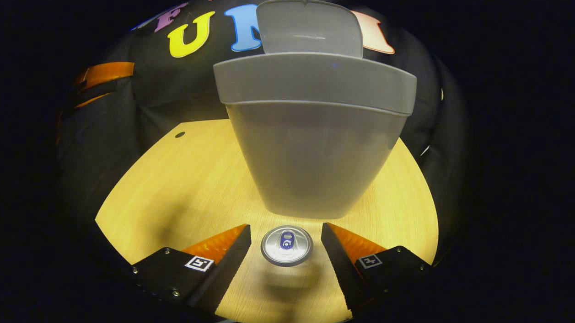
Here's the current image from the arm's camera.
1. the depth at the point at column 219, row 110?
~23.1 inches
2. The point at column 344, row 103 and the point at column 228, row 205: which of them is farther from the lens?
the point at column 228, row 205
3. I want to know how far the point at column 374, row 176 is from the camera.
~6.6 inches
